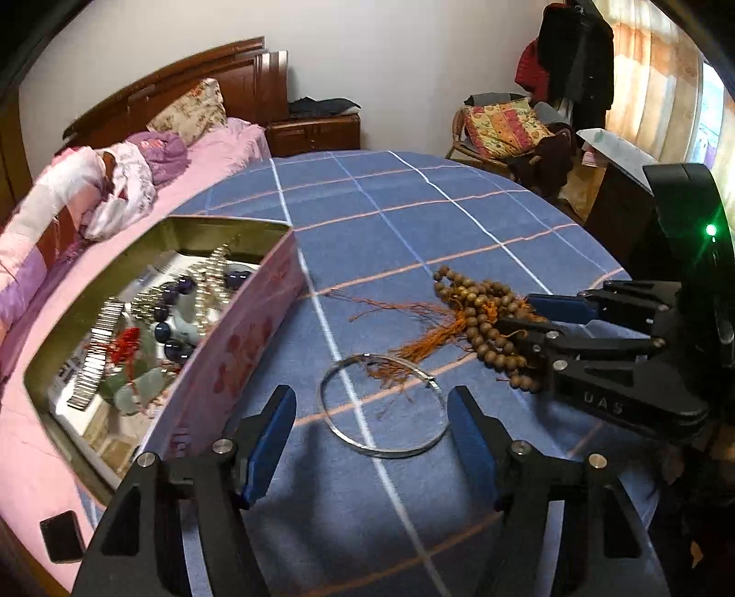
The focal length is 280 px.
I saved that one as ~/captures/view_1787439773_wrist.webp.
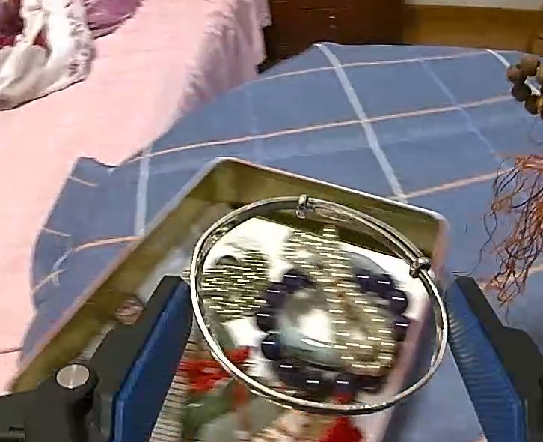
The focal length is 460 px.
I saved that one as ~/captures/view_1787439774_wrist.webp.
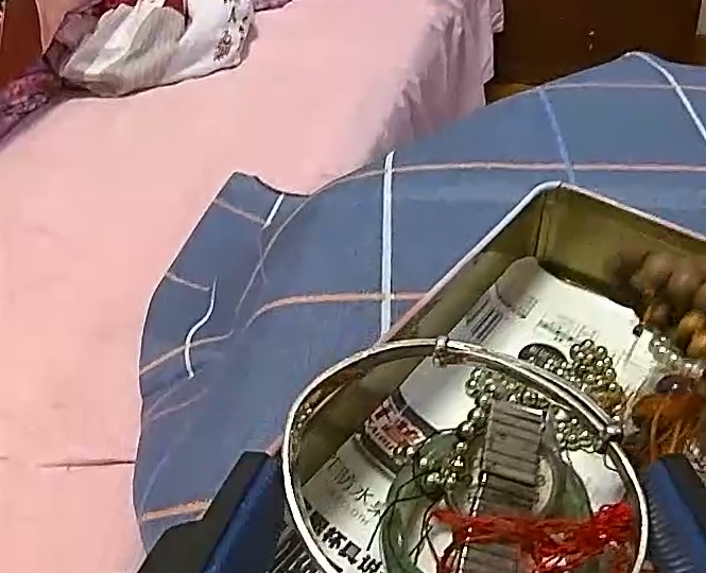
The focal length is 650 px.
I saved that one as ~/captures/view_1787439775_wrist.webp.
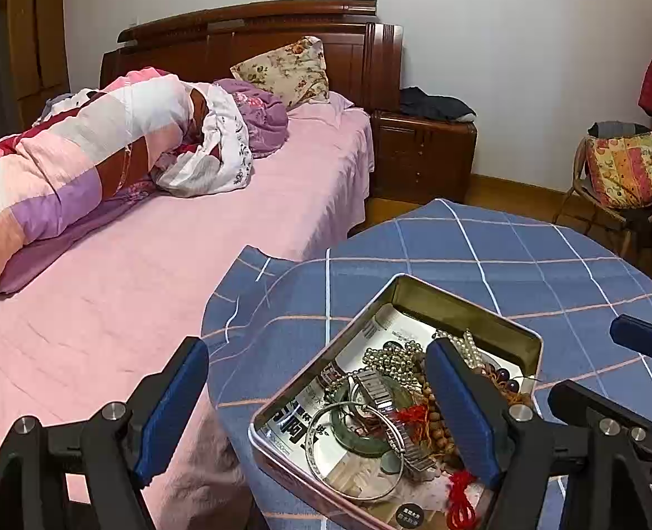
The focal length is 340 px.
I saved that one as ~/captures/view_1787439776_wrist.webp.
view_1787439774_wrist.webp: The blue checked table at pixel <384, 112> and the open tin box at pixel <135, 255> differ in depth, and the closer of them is the open tin box.
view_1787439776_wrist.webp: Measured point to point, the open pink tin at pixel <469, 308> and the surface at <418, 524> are 182 mm apart.
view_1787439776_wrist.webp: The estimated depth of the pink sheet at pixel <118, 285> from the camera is 547 mm.
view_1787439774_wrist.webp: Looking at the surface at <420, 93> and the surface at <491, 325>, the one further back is the surface at <420, 93>.
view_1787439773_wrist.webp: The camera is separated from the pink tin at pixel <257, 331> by 155 mm.
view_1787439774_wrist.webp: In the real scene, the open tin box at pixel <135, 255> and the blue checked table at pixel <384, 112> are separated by 250 mm, point to point.
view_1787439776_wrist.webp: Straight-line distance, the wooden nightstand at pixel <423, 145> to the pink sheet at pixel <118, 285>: 1482 mm.
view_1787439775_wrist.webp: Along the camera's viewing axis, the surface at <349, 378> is 174 mm out.
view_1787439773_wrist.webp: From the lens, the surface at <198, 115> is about 1005 mm away.
